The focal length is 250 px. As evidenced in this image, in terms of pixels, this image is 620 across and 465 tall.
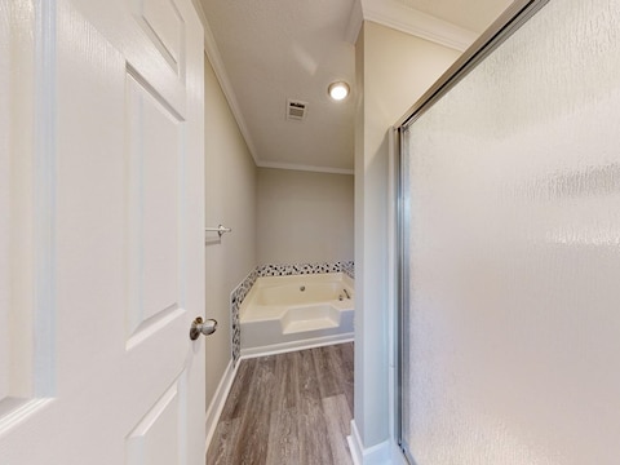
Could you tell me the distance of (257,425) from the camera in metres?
1.47

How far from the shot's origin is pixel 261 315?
7.76 ft

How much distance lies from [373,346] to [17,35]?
1.30 m

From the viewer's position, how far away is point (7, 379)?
0.29m

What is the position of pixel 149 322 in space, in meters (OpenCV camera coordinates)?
(-0.33, 0.19, 0.55)

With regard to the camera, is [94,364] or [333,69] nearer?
[94,364]

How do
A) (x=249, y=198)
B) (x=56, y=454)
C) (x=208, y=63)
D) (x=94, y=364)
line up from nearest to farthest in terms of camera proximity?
(x=56, y=454) < (x=94, y=364) < (x=208, y=63) < (x=249, y=198)

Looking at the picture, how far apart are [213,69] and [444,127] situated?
1.32m

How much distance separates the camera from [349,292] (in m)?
3.04

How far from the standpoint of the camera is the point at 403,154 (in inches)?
43.0

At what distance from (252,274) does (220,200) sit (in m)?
1.41

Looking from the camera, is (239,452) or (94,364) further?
(239,452)

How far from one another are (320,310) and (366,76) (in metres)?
2.17

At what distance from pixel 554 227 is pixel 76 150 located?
0.93 meters

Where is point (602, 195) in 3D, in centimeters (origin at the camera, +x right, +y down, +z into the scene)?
(61, -8, 46)

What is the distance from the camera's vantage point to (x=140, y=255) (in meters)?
0.51

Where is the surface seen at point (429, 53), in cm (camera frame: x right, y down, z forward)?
(61, -90, 120)

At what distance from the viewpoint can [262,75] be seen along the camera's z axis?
1610 mm

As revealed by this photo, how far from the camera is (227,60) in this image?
1.50m

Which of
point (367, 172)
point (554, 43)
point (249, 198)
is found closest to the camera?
point (554, 43)

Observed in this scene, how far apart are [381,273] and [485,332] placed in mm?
490

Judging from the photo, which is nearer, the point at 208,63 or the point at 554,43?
the point at 554,43

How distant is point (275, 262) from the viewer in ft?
10.7
